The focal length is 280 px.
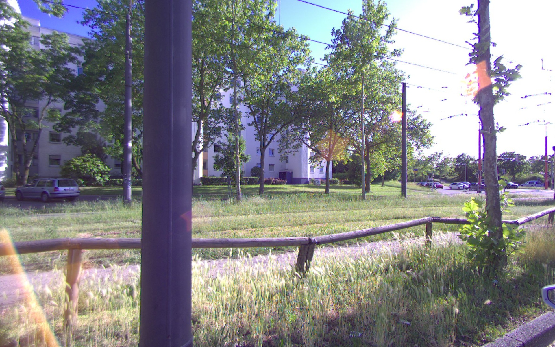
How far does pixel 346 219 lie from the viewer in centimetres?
932

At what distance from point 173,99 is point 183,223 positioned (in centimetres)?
651

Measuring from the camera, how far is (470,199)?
438 cm

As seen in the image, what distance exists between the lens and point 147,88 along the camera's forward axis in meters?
1.78

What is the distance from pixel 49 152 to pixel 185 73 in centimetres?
4261

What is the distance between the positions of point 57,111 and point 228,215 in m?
28.4

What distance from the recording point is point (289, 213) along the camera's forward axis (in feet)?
35.8

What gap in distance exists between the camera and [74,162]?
31972 mm

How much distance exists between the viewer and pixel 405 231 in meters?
7.49

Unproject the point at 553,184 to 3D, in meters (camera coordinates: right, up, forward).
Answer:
(22.59, -0.72, 23.47)

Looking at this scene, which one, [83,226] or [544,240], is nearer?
[544,240]

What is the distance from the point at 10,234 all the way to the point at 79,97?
81.1 feet

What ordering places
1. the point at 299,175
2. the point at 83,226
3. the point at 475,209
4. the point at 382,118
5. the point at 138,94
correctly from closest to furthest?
the point at 138,94
the point at 475,209
the point at 83,226
the point at 382,118
the point at 299,175

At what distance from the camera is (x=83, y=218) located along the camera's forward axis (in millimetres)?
8998

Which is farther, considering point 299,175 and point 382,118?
point 299,175

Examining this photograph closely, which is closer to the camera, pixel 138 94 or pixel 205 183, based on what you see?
pixel 138 94

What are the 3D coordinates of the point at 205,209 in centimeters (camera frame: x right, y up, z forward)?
(-294, -130, 1125)

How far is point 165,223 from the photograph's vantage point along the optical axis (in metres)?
7.81

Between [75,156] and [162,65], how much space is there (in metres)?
38.4

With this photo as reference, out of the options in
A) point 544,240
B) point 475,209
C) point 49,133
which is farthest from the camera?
point 49,133

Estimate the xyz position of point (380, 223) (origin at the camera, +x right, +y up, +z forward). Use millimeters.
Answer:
(3003, -1368, 8486)

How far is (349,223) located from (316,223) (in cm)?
96

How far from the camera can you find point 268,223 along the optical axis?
8482 millimetres
